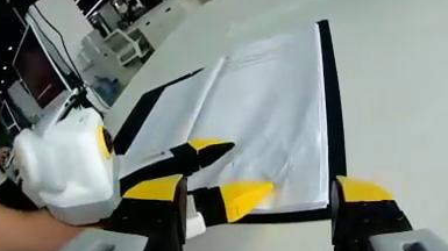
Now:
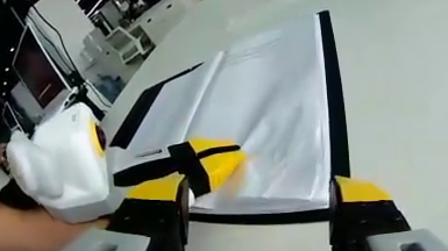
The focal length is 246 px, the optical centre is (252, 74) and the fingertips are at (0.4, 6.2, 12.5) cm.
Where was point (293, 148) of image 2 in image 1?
[294, 151]
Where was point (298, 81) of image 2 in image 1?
[298, 88]
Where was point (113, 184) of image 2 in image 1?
[119, 185]
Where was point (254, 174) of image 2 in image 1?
[255, 177]
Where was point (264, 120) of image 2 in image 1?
[265, 125]
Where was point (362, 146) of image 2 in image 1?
[360, 149]
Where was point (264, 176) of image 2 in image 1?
[266, 178]
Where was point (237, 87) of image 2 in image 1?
[239, 93]
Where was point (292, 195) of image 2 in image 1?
[293, 196]
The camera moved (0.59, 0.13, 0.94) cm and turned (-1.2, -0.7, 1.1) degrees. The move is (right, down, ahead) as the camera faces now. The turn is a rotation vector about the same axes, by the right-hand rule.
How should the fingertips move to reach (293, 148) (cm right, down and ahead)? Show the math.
Match in image 1: (294, 151)
Lens distortion: small
Without the rotation = (294, 151) rotated by (1.2, 0.7, -1.1) degrees = (298, 145)
Disparity in x = 298 − 293 = 5 px, too small to triangulate
Estimated depth ≈ 19.8 cm
Right of the camera ≈ 3.4 cm
Down from the camera ≈ 6.2 cm
Offset = (right, down, depth) − fingertips = (3.4, 6.2, 19.8) − (0.4, 6.2, 12.5) = (3.0, 0.0, 7.3) cm
If I closed now, would that point be between the fingertips? no
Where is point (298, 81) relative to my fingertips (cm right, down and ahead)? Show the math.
Match in image 1: (298, 88)
Lens distortion: small
Without the rotation = (298, 88) rotated by (1.2, 0.7, -1.1) degrees = (301, 82)
Disparity in x = 301 − 298 = 3 px, too small to triangulate
Estimated depth ≈ 27.0 cm
Right of the camera = (x − centre x) × depth ÷ focal length = (298 − 252) × 27.0 ÷ 246 = 5.0 cm
Down from the camera = (y − centre y) × depth ÷ focal length = (81 − 74) × 27.0 ÷ 246 = 0.8 cm
Offset = (right, down, depth) − fingertips = (5.0, 0.8, 27.0) − (0.4, 6.2, 12.5) = (4.6, -5.4, 14.5) cm
If I closed now, would that point be between the fingertips? no
